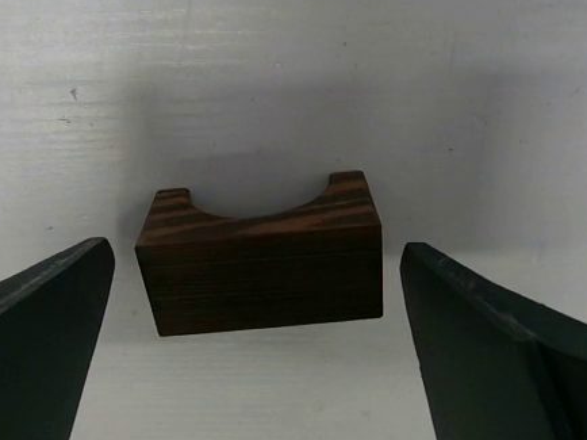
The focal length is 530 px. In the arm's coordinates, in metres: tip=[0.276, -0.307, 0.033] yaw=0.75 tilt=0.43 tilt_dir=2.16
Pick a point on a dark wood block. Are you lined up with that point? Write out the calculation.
Dark wood block: at (303, 264)
Where the gripper would land: (256, 252)
Offset right in the image ≈ 0.011 m
Offset up in the image ≈ 0.009 m, ignoring height (the point only appears below the landing spot because of the viewpoint)
Image right, in the arm's axes = (cos(yaw), sin(yaw)) = (cos(0.75), sin(0.75)) = (0.732, 0.682)
Image up, in the arm's axes = (-sin(yaw), cos(yaw)) = (-0.682, 0.732)
Move = offset right × image right + offset up × image up = 0.011 × (0.732, 0.682) + 0.009 × (-0.682, 0.732) = (0.002, 0.014) m
Goal = tip + move = (0.276, -0.307) + (0.002, 0.014) = (0.278, -0.293) m
Length of the move = √(0.002² + 0.014²) = 0.014 m
Lined up (within 0.02 m)? 0.014 < 0.02, so yes
